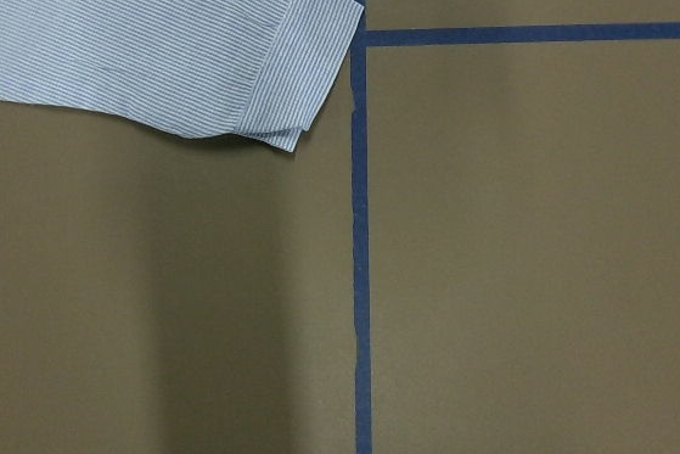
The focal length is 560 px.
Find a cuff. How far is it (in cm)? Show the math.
Pixel: (302, 65)
Edges: (267, 53), (333, 81)
Size in the image = sqrt((333 - 267)^2 + (81 - 53)^2) = 72 px
Physical size ≈ 4.4 cm
Distance = focal length * physical size / size in the image = 560 * 4.4 / 72 = 34.2 cm
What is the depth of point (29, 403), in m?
0.357
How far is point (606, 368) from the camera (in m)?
0.345
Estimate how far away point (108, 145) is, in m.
0.355
